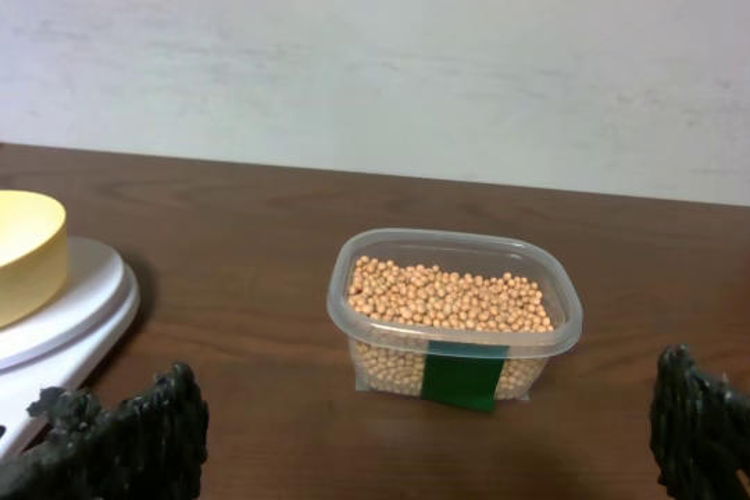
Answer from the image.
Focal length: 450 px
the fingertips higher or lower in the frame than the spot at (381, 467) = Higher.
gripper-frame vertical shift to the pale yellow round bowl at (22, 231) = 4.8 cm down.
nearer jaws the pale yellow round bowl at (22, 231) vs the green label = The green label.
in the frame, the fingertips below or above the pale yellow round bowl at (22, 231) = Below.
